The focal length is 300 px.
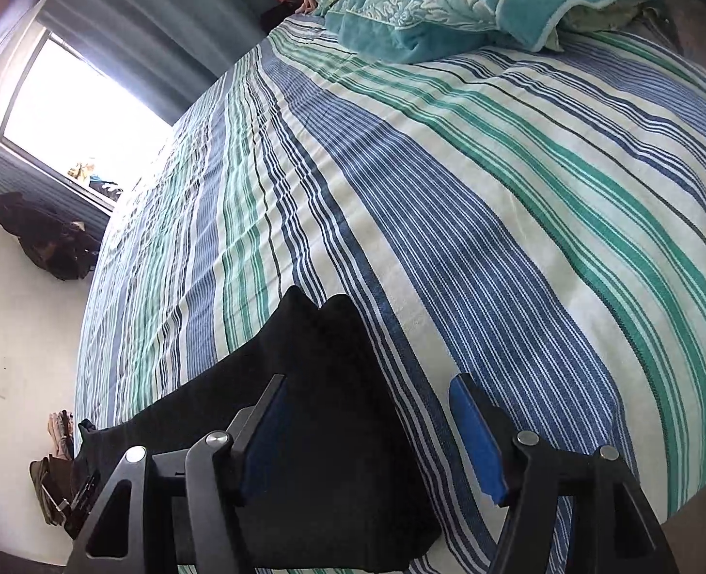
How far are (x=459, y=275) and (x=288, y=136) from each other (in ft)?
0.939

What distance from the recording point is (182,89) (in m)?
1.632

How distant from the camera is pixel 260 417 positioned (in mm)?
86

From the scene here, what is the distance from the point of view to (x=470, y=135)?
0.536 ft

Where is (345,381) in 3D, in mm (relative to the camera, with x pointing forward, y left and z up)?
(132, 4, -43)

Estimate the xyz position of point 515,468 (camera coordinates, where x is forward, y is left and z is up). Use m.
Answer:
(0.058, -0.042, -0.046)

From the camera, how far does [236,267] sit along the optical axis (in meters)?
0.251

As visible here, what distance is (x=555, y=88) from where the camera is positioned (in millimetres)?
136

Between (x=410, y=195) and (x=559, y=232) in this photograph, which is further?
(x=410, y=195)

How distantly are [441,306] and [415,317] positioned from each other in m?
0.014

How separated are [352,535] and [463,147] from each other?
0.217m

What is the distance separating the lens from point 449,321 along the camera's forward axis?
0.126 metres

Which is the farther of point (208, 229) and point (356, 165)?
point (208, 229)

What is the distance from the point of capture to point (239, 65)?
0.981m

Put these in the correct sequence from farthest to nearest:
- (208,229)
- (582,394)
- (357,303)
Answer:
(208,229) → (357,303) → (582,394)

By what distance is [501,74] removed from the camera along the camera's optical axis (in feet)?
0.560

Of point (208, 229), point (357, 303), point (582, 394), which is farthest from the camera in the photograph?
point (208, 229)

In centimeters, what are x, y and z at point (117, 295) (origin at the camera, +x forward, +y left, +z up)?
(54.4, 56.1, -1.1)

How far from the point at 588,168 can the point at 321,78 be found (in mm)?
389

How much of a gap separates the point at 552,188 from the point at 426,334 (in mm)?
98

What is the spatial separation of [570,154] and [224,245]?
0.307 m

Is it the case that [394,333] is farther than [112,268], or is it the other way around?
[112,268]

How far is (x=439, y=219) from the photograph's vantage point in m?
0.149
